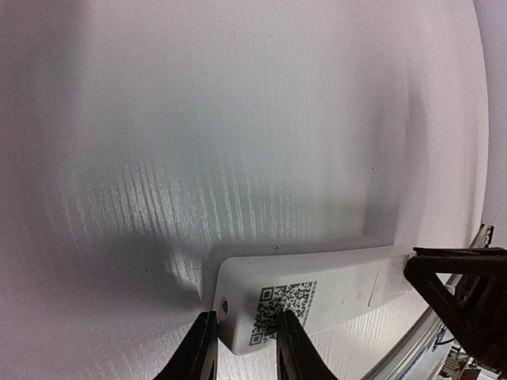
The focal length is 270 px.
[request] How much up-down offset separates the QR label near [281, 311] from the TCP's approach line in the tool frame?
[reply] 0.6 cm up.
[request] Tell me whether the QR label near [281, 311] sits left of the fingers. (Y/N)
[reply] N.
